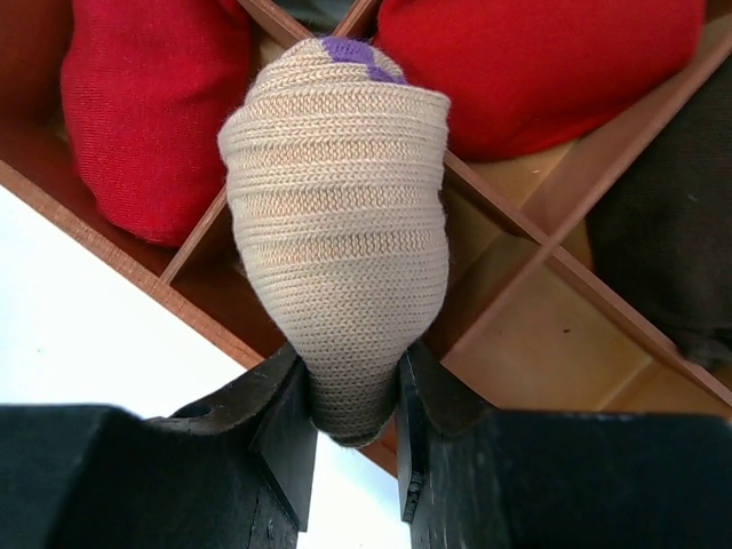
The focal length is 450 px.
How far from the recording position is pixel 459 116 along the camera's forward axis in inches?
5.28

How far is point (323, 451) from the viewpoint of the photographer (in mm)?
198

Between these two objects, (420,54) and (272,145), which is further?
(420,54)

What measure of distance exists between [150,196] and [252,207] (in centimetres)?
5.2

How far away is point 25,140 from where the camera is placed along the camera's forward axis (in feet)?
0.504

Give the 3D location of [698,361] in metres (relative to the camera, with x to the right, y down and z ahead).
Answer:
(0.103, 0.029, 0.142)

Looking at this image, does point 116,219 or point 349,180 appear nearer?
point 349,180

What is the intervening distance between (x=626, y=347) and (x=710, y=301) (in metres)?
0.052

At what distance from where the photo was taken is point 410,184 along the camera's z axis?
105 millimetres

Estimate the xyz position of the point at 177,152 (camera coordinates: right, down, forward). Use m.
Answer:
(-0.060, -0.036, 0.136)

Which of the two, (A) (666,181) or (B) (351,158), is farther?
(A) (666,181)

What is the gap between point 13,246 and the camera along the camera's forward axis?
181 millimetres

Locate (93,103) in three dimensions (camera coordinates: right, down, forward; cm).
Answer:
(-8.7, -5.2, 13.7)

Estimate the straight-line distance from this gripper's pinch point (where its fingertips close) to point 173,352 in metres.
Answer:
0.091

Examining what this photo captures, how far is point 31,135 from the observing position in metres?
0.160

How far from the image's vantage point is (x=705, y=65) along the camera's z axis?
12.1cm

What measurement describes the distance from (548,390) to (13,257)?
229 millimetres

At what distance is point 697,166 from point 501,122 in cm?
6.0

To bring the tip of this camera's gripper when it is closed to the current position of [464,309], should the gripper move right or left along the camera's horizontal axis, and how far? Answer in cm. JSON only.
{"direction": "right", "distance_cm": 3.6}

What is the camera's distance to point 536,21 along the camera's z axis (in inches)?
4.72

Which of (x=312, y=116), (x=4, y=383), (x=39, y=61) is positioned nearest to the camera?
(x=312, y=116)

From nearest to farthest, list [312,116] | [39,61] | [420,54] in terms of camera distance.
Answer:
[312,116] < [420,54] < [39,61]

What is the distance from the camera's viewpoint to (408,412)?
73 mm

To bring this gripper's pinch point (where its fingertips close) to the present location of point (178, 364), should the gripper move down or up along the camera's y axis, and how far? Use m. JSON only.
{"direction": "down", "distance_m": 0.021}

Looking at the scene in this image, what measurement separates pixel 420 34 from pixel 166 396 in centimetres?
17.3

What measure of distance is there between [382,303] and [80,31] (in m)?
0.127

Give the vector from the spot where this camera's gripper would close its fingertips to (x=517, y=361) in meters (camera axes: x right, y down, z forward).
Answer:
(0.064, 0.019, 0.038)
